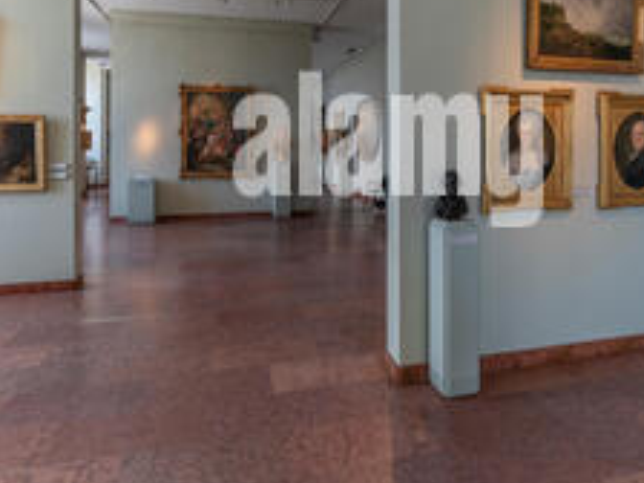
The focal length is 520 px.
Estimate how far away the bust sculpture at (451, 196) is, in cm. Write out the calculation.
Edge pixels: (451, 169), (451, 221)
True span ≈ 41.1 cm
Span in the image = 221 − 169 = 52 px
Depth = focal length × true span / span in the image = 520 × 41.1 / 52 = 411.0 cm
